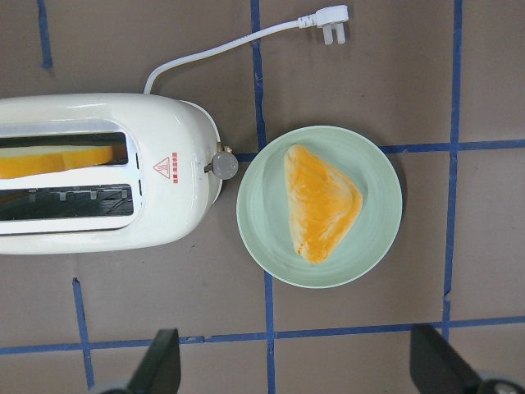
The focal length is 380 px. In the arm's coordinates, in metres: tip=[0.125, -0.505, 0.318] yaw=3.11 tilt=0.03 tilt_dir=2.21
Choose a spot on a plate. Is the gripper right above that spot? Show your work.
Plate: pixel (261, 199)
Going straight down, the gripper lands at: (269, 213)
Error right in the image ≈ -0.010 m
Error up in the image ≈ 0.019 m
Image right, in the arm's axes = (cos(yaw), sin(yaw)) = (cos(3.11), sin(3.11)) = (-1.000, 0.032)
Image up, in the arm's axes = (-sin(yaw), cos(yaw)) = (-0.032, -1.000)
Move = error right · image right + error up · image up = -0.010 · (-1.000, 0.032) + 0.019 · (-0.032, -1.000) = (0.009, -0.019) m
New position = tip + move = (0.125, -0.505) + (0.009, -0.019) = (0.134, -0.524) m
Distance to move = √(0.009² + (-0.019)²) = 0.021 m
Lined up (within 0.02 m)? 0.021 ≥ 0.02, so no
